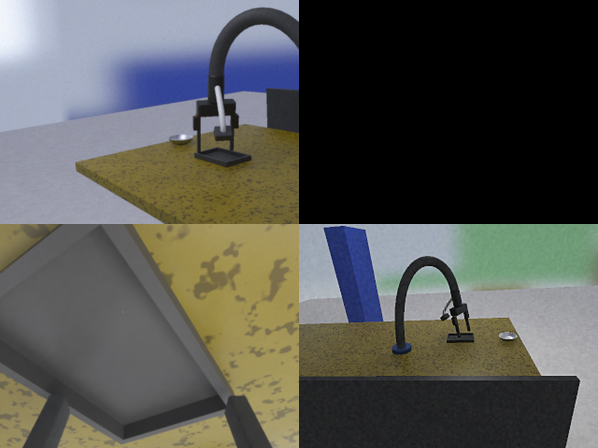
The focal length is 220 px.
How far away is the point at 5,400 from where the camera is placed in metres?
0.148

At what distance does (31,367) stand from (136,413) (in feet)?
0.255

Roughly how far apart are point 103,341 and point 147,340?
23 millimetres

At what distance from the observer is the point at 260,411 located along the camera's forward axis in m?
0.169

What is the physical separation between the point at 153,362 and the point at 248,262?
0.068m

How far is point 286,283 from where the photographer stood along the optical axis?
0.097 meters

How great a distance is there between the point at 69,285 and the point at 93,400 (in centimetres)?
8.5

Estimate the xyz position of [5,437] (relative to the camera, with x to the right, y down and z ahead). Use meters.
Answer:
(-0.121, 0.085, 0.184)

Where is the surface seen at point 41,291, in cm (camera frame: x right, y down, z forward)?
(-4.5, -1.9, 9.2)

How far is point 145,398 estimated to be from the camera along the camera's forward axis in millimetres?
147

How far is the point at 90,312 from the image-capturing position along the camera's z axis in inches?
3.94

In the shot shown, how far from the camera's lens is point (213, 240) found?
84 millimetres

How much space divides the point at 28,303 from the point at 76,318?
0.021 metres

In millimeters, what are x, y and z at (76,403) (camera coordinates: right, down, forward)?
(-45, 42, 136)

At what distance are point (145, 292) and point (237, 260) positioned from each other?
0.039m

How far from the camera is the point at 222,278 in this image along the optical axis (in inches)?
3.72

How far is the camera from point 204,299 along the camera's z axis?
10.1cm

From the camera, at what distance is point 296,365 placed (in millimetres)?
134
